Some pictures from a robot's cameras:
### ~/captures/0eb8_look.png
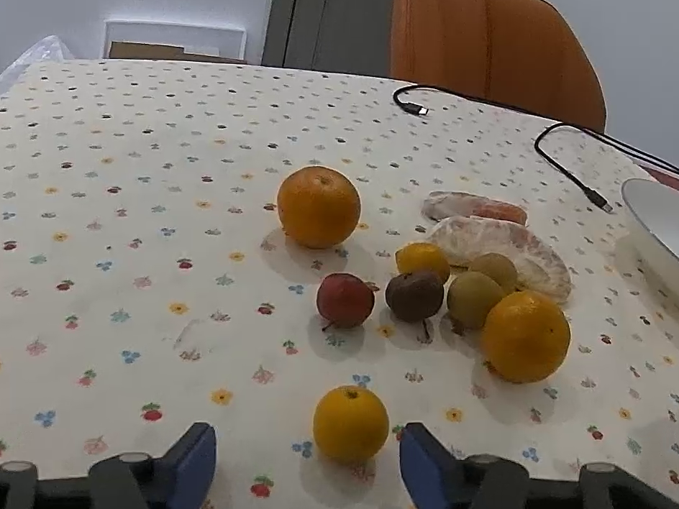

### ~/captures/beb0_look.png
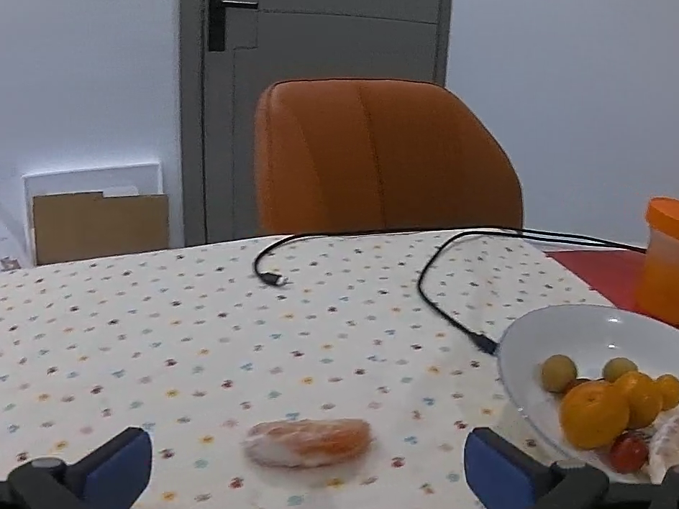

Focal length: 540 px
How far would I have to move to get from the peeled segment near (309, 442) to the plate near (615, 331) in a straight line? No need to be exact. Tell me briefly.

Straight line: 262 mm.

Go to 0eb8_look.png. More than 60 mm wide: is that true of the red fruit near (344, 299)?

no

